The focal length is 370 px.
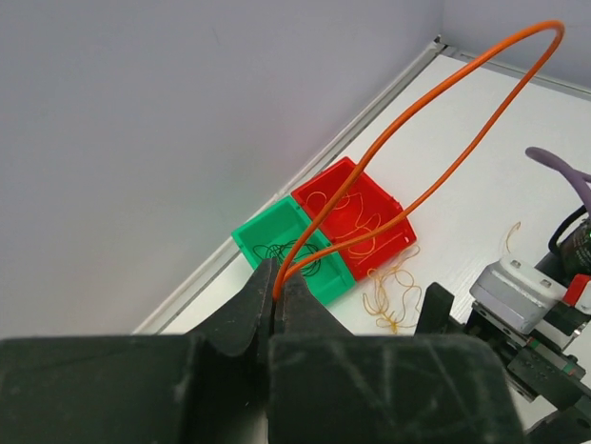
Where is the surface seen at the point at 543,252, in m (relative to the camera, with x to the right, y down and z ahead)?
(0.378, 0.047, 0.561)

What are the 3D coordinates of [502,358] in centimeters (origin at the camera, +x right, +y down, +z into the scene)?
(16.9, 11.2, 30.1)

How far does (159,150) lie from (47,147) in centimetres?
13.7

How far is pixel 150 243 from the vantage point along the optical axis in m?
0.590

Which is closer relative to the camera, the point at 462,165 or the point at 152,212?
the point at 152,212

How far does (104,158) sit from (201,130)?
141 mm

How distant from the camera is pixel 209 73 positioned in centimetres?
50.4

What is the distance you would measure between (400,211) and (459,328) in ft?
0.907

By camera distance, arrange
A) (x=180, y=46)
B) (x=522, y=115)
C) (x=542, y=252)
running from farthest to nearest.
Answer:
(x=522, y=115) > (x=542, y=252) > (x=180, y=46)

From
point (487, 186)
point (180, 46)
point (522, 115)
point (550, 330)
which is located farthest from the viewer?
point (522, 115)

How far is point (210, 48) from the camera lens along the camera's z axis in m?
0.485

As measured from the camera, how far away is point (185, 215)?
0.610 m

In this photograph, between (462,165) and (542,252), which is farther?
(462,165)

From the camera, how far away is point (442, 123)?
0.737 metres

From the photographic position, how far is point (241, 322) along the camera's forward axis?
0.274ft

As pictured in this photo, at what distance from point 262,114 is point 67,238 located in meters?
0.340

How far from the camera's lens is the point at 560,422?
0.248m

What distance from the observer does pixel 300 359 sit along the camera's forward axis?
3.2 cm

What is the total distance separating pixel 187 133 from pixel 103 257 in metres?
0.218

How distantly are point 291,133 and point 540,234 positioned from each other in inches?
17.52

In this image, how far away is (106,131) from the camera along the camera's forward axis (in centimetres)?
44.6

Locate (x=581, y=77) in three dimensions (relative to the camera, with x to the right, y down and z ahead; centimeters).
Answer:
(55.6, -28.1, 72.1)

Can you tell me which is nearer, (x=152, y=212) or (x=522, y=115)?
(x=152, y=212)
